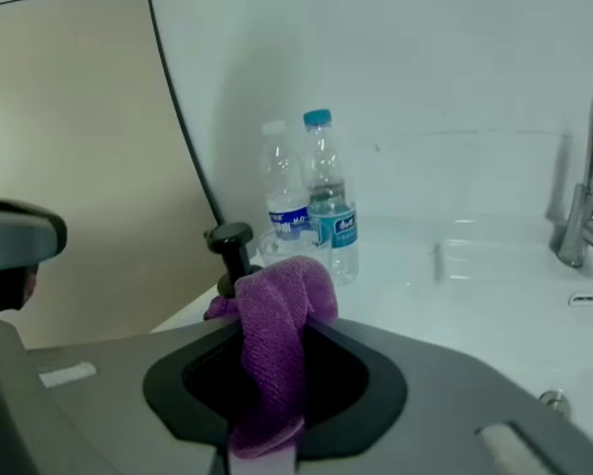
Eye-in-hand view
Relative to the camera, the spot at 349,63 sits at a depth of 0.250 m.
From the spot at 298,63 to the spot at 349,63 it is 0.101 m.
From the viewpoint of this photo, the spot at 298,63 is 0.288 m away.
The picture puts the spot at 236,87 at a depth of 0.379 m.
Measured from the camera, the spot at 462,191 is 0.258 m away.
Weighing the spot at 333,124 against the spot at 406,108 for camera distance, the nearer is the spot at 406,108.
